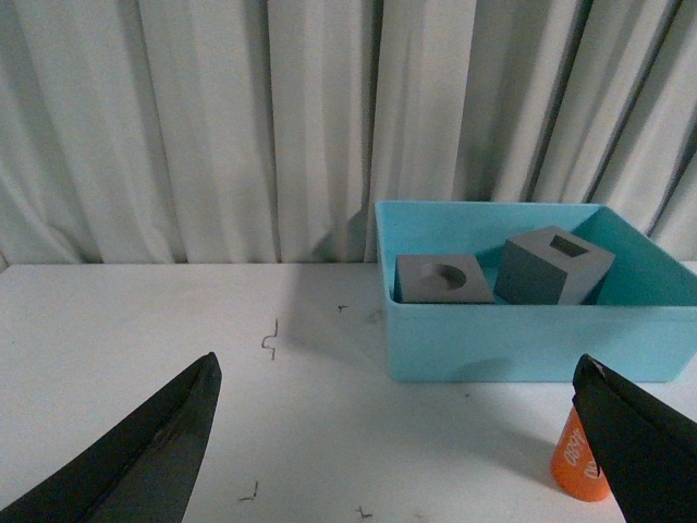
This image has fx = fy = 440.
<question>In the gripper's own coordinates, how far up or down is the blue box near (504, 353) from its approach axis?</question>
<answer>It's 8.2 inches down in the gripper's frame.</answer>
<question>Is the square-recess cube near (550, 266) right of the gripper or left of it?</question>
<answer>Right, that's it.</answer>
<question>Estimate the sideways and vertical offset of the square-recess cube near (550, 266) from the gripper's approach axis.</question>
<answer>Move 8.4 inches right and 6.6 inches down.</answer>
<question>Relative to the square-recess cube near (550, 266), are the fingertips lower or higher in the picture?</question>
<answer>The fingertips are lower in the picture.</answer>
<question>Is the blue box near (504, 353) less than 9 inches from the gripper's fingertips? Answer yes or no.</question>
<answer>No</answer>
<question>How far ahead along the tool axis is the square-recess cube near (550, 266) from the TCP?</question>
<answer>13.2 inches.</answer>
